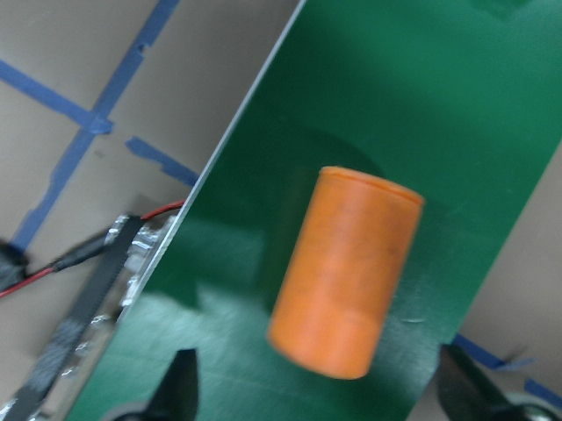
Along the viewing direction, how far away is the point at [454, 267]? Roughly is fine.
=> 21 centimeters.
Along the viewing direction, how far away is the point at [543, 354]? Roughly is fine.
=> 31 centimeters.
Now find how far the point at [466, 328] is from the point at [368, 331]. Roughly is fine.
=> 16 centimeters.
please estimate depth for the point at [166, 62]
Roughly is fine.
=> 25 centimeters.
What's the distance to the point at [488, 300] from the camera position? Roughly is fine.
=> 29 centimeters.
Is distance camera to the point at [56, 98] smaller than 20 centimeters? (Y/N)
=> N.
What's the z-distance of the point at [368, 331] from the camera? Roughly is fine.
=> 17 centimeters.
The point at [466, 328] is how far from the camera? Roughly is fine.
=> 29 centimeters.
